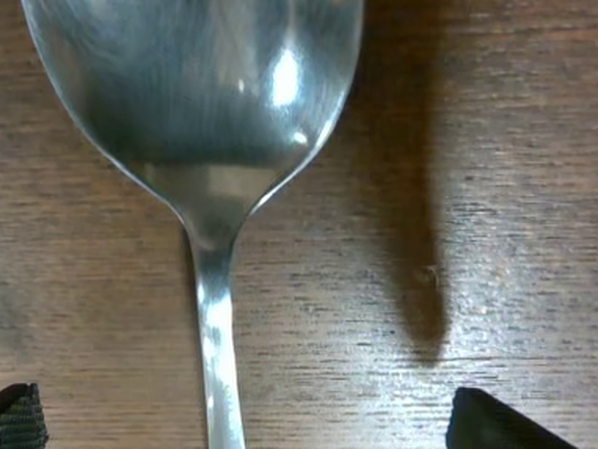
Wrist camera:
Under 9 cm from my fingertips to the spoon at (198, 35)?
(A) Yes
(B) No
A
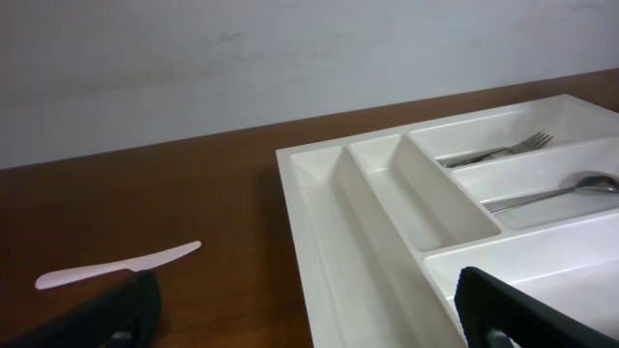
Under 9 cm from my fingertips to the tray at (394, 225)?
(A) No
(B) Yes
A
